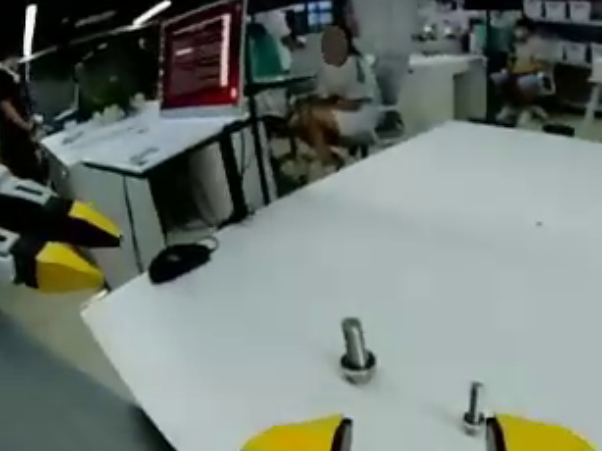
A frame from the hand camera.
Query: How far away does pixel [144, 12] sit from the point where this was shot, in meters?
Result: 4.727 m
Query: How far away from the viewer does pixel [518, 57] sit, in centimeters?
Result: 383.5 cm
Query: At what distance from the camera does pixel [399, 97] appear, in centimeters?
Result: 267.3 cm
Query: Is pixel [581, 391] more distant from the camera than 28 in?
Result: no
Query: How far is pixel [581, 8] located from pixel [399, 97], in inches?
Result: 134.9 in
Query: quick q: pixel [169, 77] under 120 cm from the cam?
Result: yes
